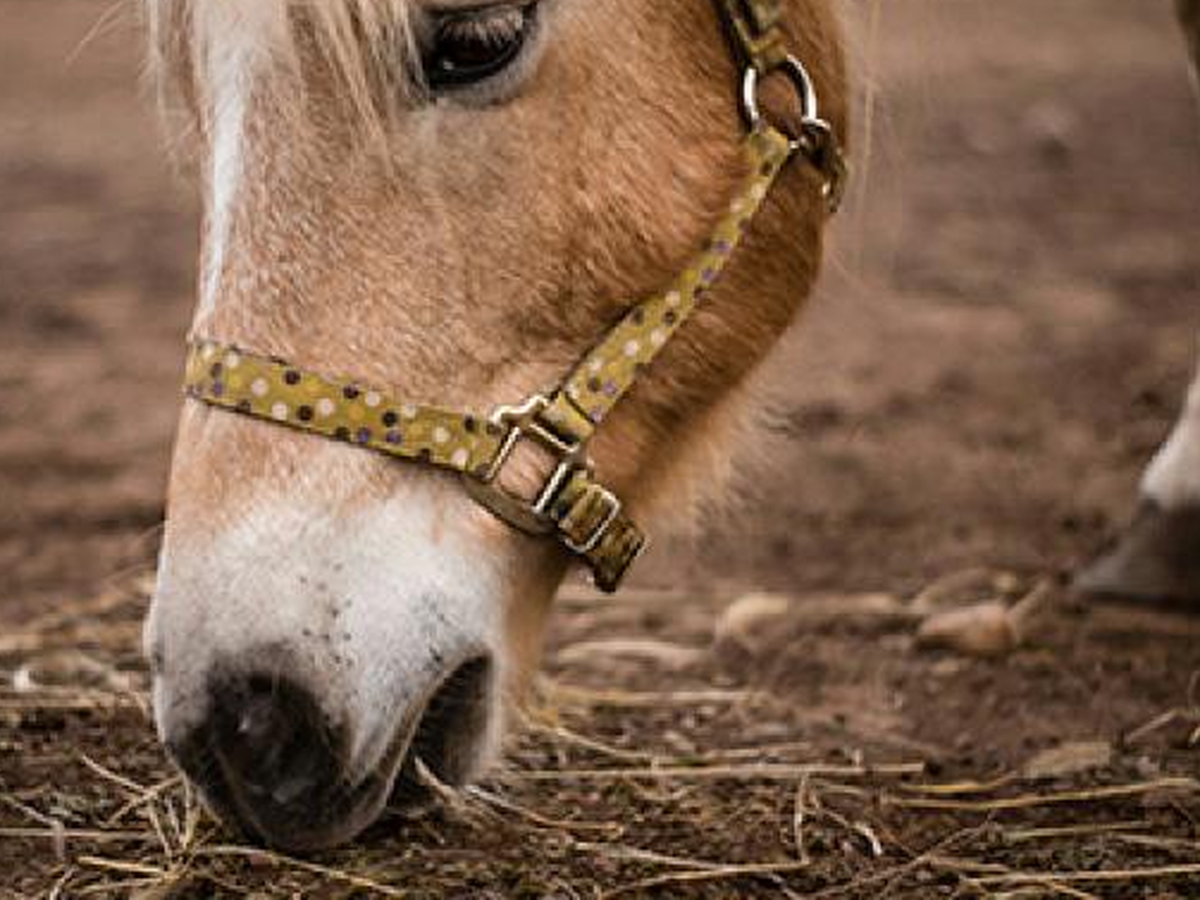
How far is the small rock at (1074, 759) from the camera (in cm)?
238.3
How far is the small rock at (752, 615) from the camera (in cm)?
298.6
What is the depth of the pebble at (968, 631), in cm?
282.4
